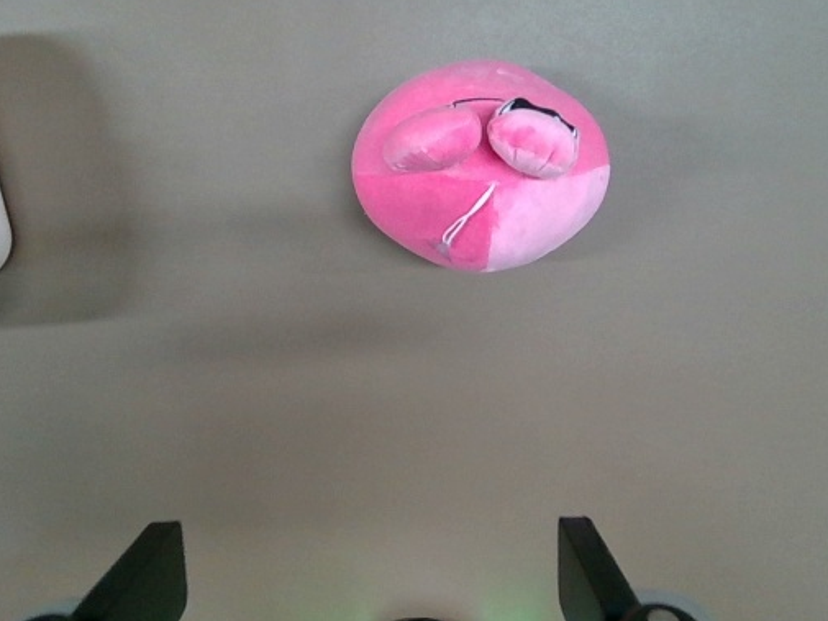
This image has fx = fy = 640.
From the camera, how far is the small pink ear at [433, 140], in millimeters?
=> Around 353mm.
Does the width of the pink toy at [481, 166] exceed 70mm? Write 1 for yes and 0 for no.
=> 1
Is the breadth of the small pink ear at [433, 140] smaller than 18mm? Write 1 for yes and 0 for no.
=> 0
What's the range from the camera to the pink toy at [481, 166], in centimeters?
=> It's roughly 39.3cm from the lens.
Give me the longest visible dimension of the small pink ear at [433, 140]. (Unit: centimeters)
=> close to 5.6cm
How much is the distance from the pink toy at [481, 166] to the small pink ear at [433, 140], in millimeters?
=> Looks like 51mm.
